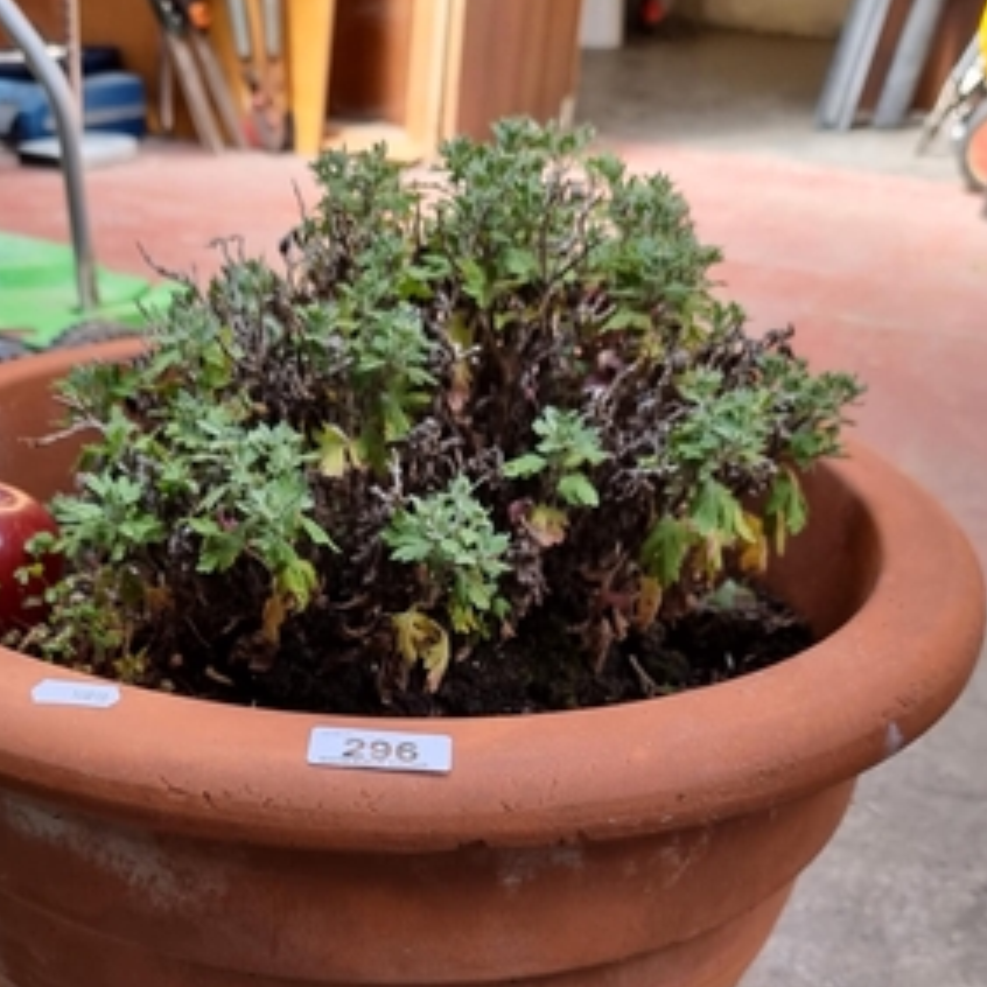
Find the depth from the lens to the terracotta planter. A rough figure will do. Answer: 76 cm
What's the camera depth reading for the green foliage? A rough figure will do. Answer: 82 cm
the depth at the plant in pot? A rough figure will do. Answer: 82 cm
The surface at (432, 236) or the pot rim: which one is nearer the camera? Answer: the pot rim
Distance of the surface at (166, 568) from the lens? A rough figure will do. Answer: 83 cm
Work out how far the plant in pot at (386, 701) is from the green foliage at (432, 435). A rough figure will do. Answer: 10 cm
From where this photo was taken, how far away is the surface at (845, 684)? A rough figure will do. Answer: 77 cm
